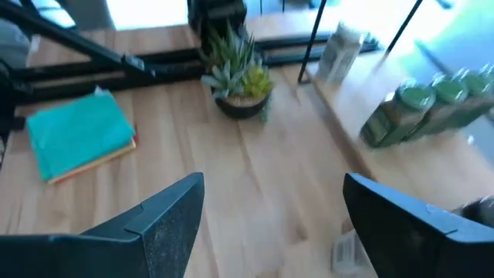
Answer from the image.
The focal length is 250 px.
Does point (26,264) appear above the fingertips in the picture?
no
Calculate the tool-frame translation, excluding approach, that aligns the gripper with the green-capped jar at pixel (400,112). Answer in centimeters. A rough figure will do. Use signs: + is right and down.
+18, +2
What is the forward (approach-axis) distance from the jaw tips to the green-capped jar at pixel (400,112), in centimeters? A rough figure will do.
21
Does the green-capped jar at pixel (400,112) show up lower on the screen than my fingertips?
no
